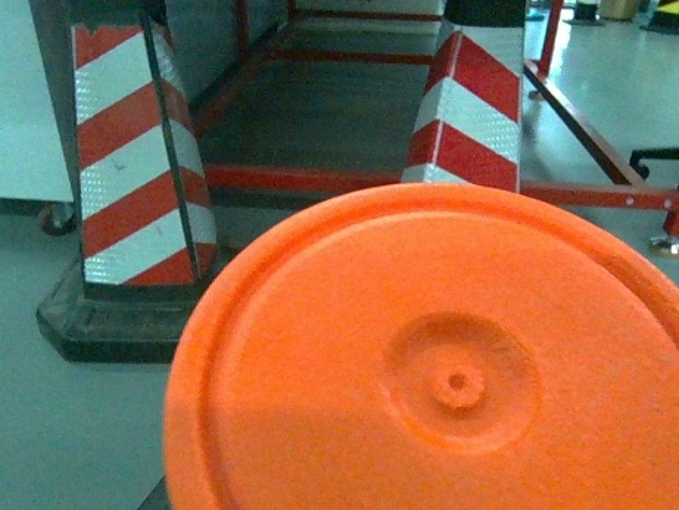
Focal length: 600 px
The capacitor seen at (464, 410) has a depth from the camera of 67 mm.
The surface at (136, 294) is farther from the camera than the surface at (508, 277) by 927 mm.
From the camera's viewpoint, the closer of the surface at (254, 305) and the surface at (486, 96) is the surface at (254, 305).
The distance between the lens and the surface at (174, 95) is 923 mm.
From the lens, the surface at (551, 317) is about 67 mm away.
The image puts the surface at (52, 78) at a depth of 1149 mm.
